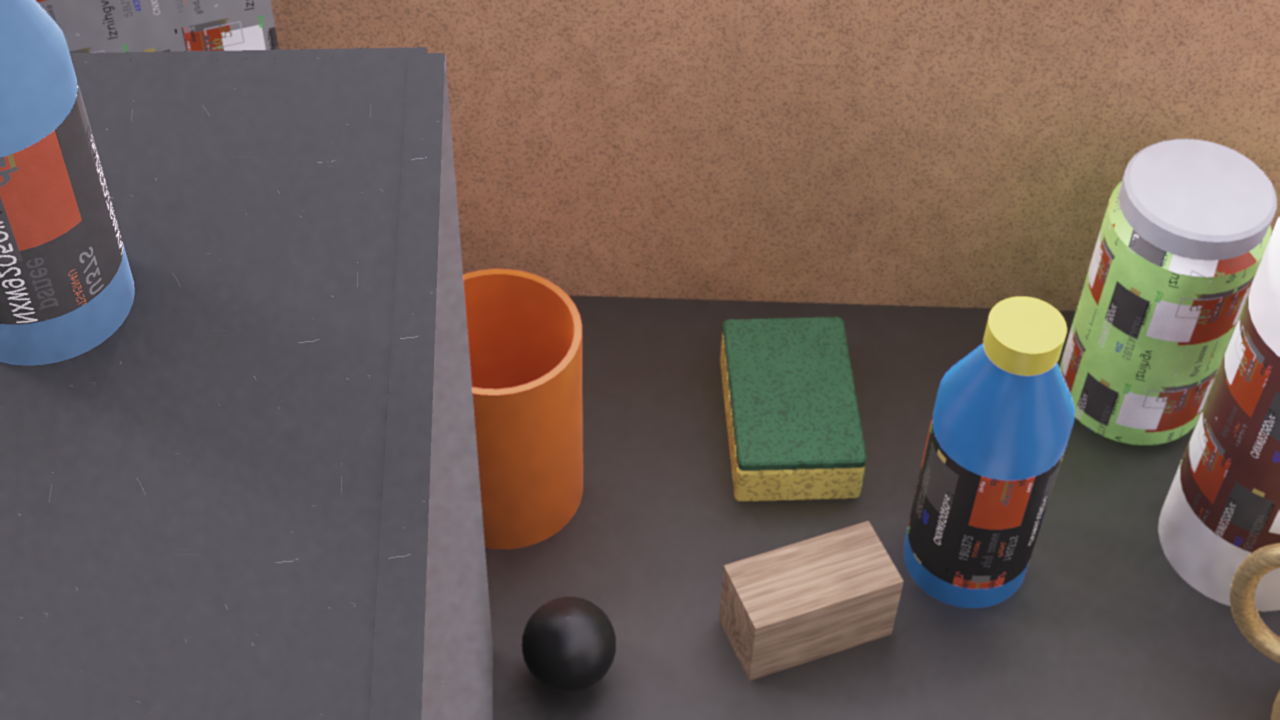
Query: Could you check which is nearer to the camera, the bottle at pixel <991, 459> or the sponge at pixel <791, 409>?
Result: The closer one is the bottle.
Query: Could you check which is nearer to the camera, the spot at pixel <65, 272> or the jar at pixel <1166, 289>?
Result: The closer one is the spot at pixel <65, 272>.
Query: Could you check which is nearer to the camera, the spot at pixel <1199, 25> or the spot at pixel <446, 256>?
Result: The closer one is the spot at pixel <446, 256>.
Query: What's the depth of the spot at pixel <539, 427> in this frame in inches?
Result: The camera is 29.0 inches from the spot at pixel <539, 427>.
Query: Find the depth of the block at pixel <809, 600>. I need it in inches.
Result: The camera is 28.8 inches from the block at pixel <809, 600>.
